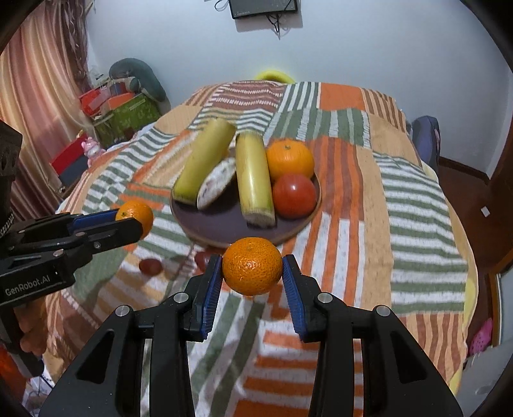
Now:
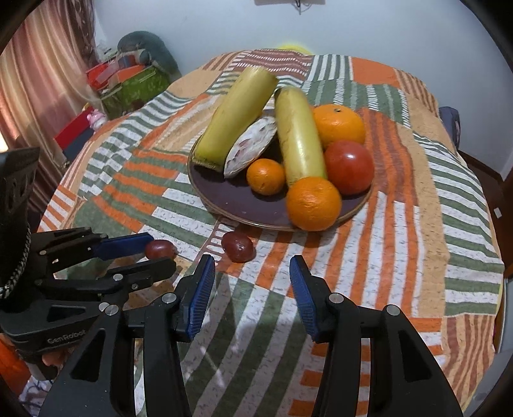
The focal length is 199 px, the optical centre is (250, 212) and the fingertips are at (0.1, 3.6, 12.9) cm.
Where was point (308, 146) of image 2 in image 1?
[257, 182]
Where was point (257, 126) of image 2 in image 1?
[220, 168]
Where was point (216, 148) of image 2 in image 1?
[189, 187]
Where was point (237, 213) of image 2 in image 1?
[207, 236]
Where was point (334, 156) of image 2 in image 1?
[279, 188]
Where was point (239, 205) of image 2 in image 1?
[208, 230]
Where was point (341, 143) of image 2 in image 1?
[288, 176]
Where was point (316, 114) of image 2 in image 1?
[268, 153]
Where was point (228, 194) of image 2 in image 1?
[200, 222]
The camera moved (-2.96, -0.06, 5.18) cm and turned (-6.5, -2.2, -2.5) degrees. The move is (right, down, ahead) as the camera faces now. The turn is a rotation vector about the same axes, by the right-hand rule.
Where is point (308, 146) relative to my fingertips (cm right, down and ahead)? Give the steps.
Same point in image 1: (257, 182)
Lens distortion: too large to triangulate
Depth by eye ≈ 14.7 cm
Right of the camera ≈ 4.6 cm
Down from the camera ≈ -5.3 cm
From the fingertips = (right, down, depth) - fingertips = (4.6, -5.3, 14.7) - (0.1, 3.6, 12.9) = (4.5, -8.9, 1.8) cm
If I closed now, would that point be between the fingertips? no
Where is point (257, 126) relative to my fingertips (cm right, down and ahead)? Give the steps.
Same point in image 1: (220, 168)
Lens distortion: small
Corrected for the turn = (220, 168) rotated by (6.5, 2.2, 2.5) degrees = (229, 143)
Shift in x = 229 - 257 = -28 px
Pixels from centre = 229 - 250 = -21 px
Depth = (focal length * move right - pixels from centre * move ahead) / shift = (199 * (-2.96) - (-21) * 5.18) / (-28) = (-589.04 - (-108.78)) / (-28) = -480.26 / (-28) = 17.2 cm
Right of the camera ≈ 0.6 cm
Down from the camera ≈ -7.9 cm
From the fingertips = (right, down, depth) - fingertips = (0.6, -7.9, 17.2) - (0.1, 3.6, 12.9) = (0.5, -11.5, 4.3) cm
If I closed now, would that point be between the fingertips? no
